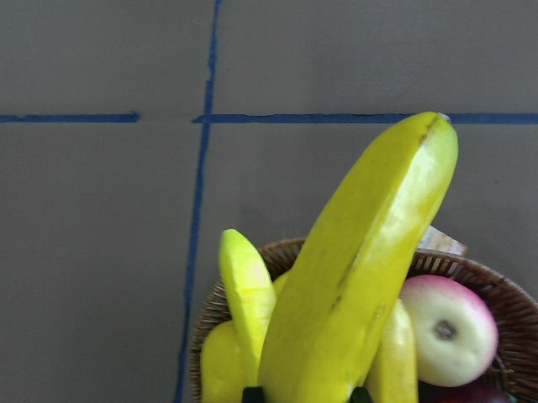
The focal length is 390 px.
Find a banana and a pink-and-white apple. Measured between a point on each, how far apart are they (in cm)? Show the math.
Banana: at (334, 302), depth ≈ 11.1 cm
Pink-and-white apple: at (455, 327), depth ≈ 27.0 cm
Offset across the image ≈ 12.5 cm
Depth offset = 27.0 - 11.1 = 15.9 cm
Straight-line distance = sqrt(offset across the image^2 + depth offset^2) = sqrt(12.5^2 + 15.9^2) = 20.2 cm
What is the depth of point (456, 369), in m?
0.266
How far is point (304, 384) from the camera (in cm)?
11.0
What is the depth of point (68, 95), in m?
0.519
